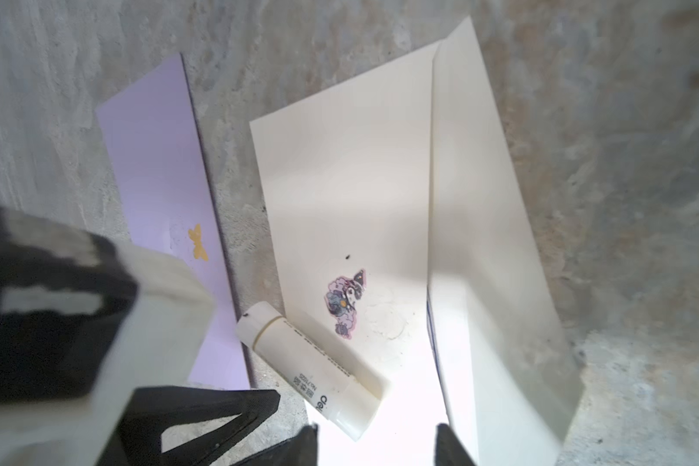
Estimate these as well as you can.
Which way to the white glue stick at x=311, y=364 from the tool tip, left or right? left
What is the fingertip distance to the letter at x=157, y=175? 9.2 inches
How far away does the white glue stick at x=311, y=364 sit from the point where this was shot? 6.5 inches
